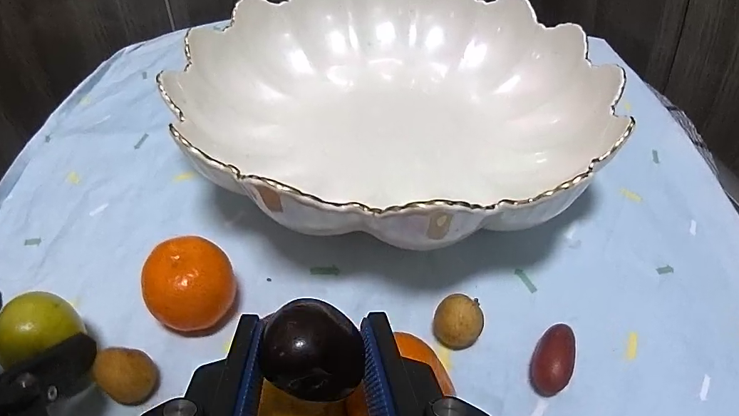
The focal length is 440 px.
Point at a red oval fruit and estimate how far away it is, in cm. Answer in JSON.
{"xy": [552, 357], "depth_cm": 15.5}
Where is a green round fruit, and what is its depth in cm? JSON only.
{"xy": [37, 326], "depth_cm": 15.8}
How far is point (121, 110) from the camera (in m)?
0.345
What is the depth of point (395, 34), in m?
0.344
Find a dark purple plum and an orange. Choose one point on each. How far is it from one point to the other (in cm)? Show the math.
Dark purple plum: at (311, 350), depth ~ 9.9 cm
Orange: at (187, 283), depth ~ 18.4 cm
Offset in the image plane ~ 5.4 cm
Depth offset = 18.4 - 9.9 = 8.5 cm
Straight-line distance = sqrt(offset in the image plane**2 + depth offset**2) = sqrt(5.4**2 + 8.5**2) = 10.1 cm
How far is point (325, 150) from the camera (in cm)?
27.7
